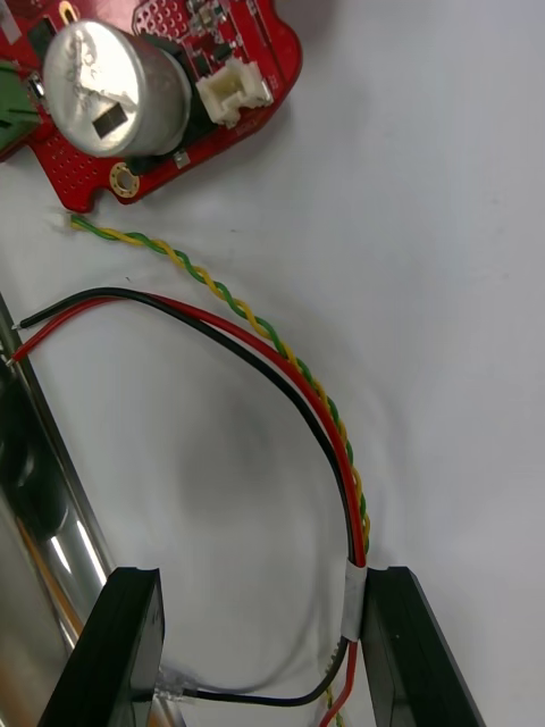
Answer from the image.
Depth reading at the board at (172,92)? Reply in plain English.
Around 2.5 in.
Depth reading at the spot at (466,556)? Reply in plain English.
Around 4.3 in.
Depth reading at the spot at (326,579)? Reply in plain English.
Around 4.6 in.
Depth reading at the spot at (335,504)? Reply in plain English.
Around 4.2 in.
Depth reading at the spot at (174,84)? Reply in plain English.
Around 2.5 in.
